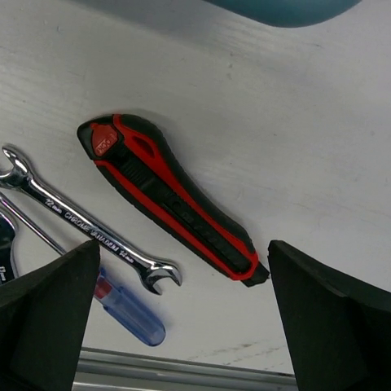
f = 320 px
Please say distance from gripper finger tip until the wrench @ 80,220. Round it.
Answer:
The fingertips are 8 cm from the wrench @ 80,220.
